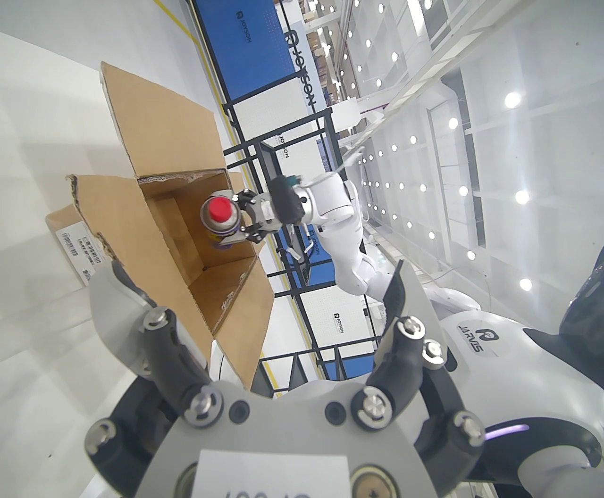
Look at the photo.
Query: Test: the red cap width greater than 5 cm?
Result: no
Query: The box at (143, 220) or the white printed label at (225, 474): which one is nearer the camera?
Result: white printed label
